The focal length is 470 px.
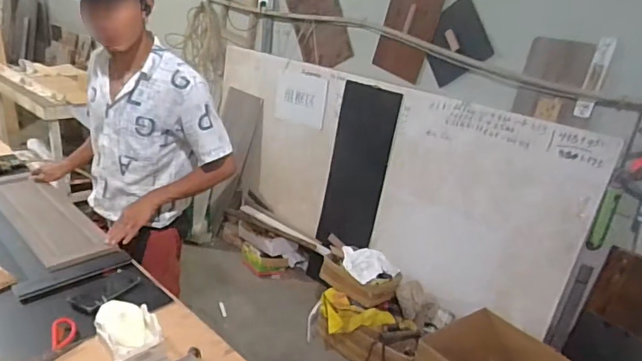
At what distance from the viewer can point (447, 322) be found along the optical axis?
2124mm

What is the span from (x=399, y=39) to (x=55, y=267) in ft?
5.835

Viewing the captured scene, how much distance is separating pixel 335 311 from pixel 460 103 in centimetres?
106.3

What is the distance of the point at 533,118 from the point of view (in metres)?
1.859

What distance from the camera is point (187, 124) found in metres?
1.308

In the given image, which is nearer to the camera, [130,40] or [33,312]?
[33,312]

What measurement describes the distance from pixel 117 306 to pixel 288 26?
6.898 feet

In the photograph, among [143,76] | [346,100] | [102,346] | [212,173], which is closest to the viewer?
[102,346]

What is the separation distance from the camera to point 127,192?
138.8 centimetres

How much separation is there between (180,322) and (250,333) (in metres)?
1.328

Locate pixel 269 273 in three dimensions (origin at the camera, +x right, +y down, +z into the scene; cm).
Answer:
(-32.4, 58.2, 287.9)

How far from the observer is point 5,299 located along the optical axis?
1077 millimetres

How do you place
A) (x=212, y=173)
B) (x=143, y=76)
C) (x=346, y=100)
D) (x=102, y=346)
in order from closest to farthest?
(x=102, y=346)
(x=143, y=76)
(x=212, y=173)
(x=346, y=100)

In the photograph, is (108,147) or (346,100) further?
(346,100)

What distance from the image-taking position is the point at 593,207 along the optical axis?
1.749 metres

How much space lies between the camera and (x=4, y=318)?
1.014 m

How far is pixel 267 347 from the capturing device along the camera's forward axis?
86.76 inches

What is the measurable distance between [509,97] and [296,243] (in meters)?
1.465

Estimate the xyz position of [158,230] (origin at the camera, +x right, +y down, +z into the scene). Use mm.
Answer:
(-510, 157, 1450)

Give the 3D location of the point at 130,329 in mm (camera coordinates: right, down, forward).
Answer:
(-413, 322, 983)

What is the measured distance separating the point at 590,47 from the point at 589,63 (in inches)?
2.09

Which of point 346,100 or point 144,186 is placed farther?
point 346,100

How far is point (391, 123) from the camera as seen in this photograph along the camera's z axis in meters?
2.415
